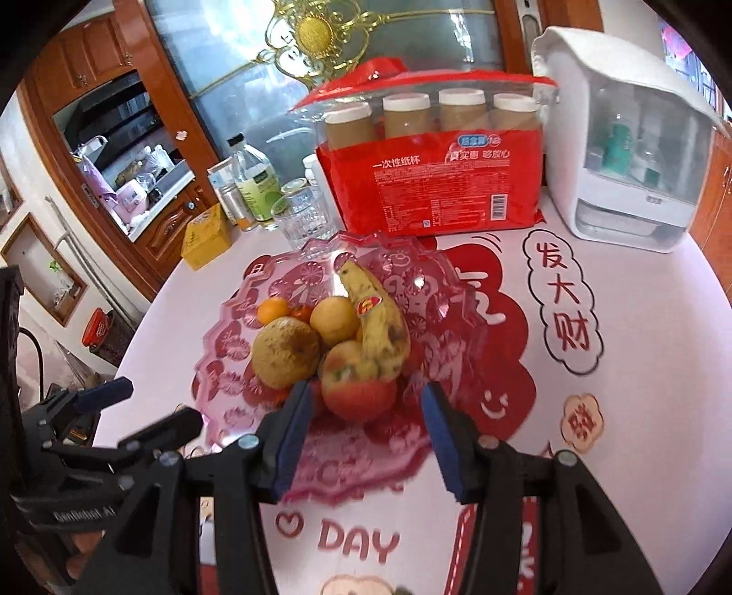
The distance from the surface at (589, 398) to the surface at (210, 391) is 35.9 cm.
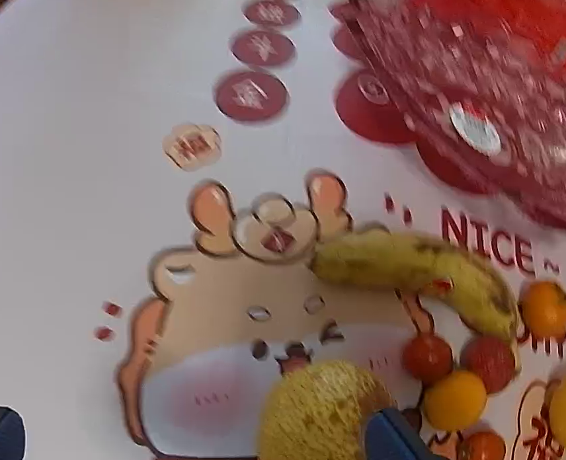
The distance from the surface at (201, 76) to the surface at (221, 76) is 1.5 cm.
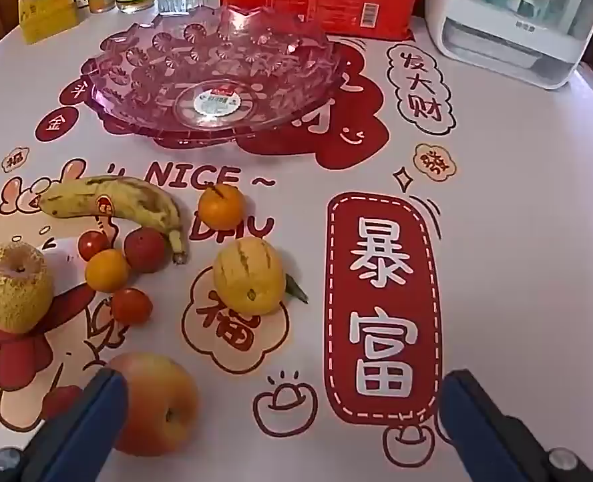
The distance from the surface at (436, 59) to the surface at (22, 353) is 62.2 cm.
